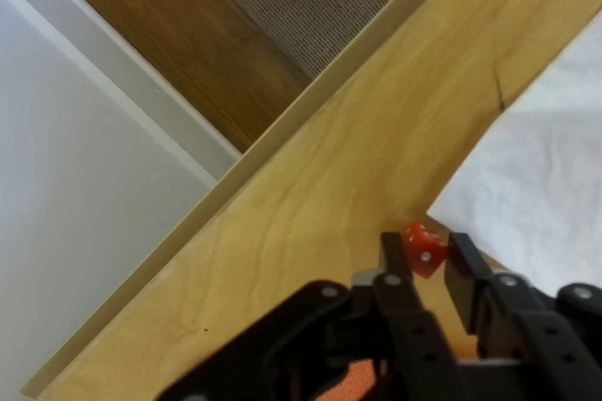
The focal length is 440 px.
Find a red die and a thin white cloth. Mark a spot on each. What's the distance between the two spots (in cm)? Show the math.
Red die: at (424, 245), depth ≈ 16.7 cm
Thin white cloth: at (581, 194), depth ≈ 17.4 cm
Offset in the image plane ≈ 6.6 cm
Depth offset = 17.4 - 16.7 = 0.7 cm
Total distance = sqrt(offset in the image plane^2 + depth offset^2) = sqrt(6.6^2 + 0.7^2) = 6.6 cm
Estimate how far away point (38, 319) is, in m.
0.50
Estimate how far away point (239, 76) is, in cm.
91.9
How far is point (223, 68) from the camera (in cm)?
91.6
